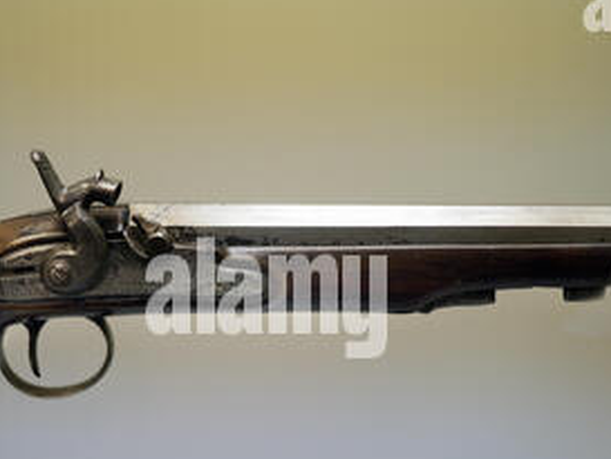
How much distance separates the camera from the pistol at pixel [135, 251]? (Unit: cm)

around 27.6 cm

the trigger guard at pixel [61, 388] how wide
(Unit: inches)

around 1.8 in

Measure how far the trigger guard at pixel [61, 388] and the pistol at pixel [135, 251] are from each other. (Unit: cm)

around 7.5 cm

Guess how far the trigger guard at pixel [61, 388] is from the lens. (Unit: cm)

around 30.8 cm

